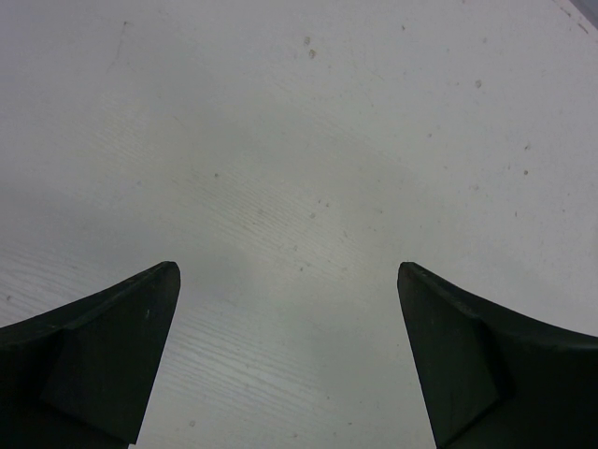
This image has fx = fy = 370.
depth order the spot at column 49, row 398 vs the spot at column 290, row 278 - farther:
spot at column 290, row 278
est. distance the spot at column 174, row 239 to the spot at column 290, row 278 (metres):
0.10
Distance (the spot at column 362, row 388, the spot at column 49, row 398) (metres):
0.29
